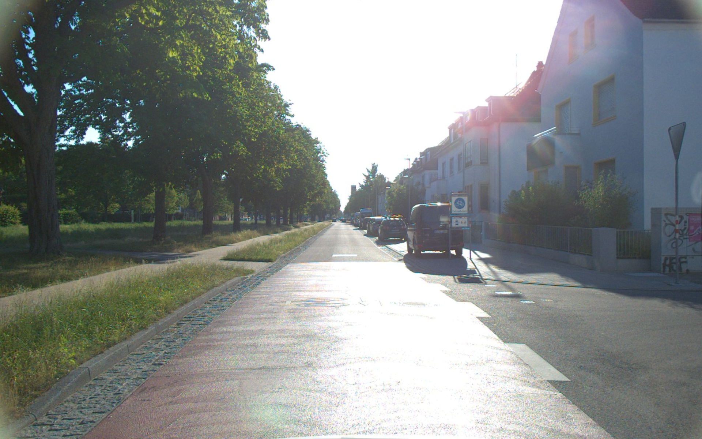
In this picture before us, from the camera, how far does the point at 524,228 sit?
23233 millimetres

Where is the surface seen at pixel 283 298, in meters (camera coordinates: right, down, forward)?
(-1.28, 1.38, 10.38)

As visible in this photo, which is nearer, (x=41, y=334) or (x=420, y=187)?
(x=41, y=334)

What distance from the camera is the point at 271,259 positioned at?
2102 centimetres

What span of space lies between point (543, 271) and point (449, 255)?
6.83 meters

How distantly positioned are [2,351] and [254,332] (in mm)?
2726

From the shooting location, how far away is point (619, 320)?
8769 millimetres

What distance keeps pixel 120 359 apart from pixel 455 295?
6.57 m

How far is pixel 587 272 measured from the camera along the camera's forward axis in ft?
51.1

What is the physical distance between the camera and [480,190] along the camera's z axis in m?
43.6

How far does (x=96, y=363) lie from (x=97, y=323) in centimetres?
183

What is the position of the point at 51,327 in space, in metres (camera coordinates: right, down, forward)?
(-3.57, 1.25, 6.92)

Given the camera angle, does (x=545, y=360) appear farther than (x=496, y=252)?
No

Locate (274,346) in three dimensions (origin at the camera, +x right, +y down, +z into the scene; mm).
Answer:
(-933, 1414, 6708)

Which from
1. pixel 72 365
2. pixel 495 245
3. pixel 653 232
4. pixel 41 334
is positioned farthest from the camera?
pixel 495 245

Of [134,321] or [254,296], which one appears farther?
[254,296]

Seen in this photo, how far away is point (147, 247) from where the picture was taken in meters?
23.8

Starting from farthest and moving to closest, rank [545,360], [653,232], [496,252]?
[496,252], [653,232], [545,360]

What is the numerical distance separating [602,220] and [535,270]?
244 centimetres

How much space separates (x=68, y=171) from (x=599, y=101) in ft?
68.9

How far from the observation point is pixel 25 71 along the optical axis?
16080 mm

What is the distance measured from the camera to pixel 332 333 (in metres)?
7.39

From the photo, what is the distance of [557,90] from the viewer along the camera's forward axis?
27372 millimetres
